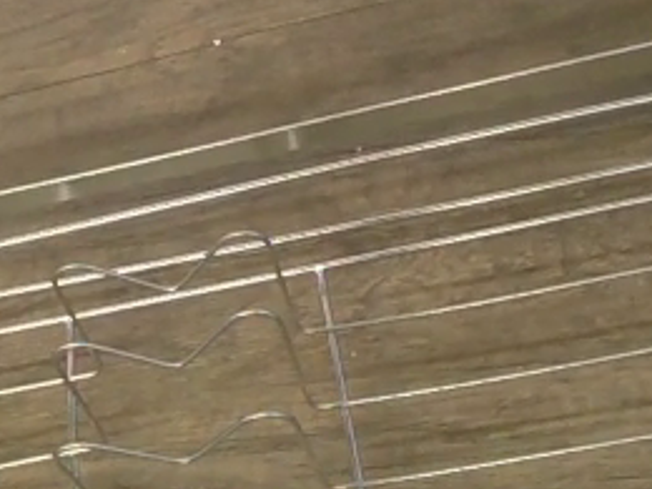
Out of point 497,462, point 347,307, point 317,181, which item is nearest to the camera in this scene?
point 497,462

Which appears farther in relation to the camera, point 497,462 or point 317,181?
point 317,181

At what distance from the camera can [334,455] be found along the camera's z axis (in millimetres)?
401

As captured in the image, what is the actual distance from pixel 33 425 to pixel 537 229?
230 millimetres

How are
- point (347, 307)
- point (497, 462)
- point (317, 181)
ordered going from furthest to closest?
1. point (317, 181)
2. point (347, 307)
3. point (497, 462)

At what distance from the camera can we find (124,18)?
51.4 centimetres

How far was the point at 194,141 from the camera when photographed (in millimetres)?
474

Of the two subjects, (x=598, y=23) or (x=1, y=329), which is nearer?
(x=1, y=329)

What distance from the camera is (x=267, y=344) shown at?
42.4 centimetres

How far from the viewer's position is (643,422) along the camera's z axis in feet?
1.285

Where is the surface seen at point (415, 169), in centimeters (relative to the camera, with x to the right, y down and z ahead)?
(3.9, -3.5, 45.1)

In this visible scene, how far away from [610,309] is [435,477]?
3.81 inches

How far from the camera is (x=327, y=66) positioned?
0.482 metres

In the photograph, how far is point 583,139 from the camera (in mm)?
445

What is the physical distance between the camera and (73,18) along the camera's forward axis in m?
0.519

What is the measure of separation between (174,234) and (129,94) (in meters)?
0.087

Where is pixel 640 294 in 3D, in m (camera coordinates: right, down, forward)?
(0.124, 0.018, 0.412)

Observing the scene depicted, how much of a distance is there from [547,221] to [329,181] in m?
0.096

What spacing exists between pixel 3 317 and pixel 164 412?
3.65 inches

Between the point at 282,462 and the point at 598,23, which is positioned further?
the point at 598,23

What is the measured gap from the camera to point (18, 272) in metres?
0.455

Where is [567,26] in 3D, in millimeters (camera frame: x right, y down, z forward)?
(114, -104, 472)

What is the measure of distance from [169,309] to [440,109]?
0.155m
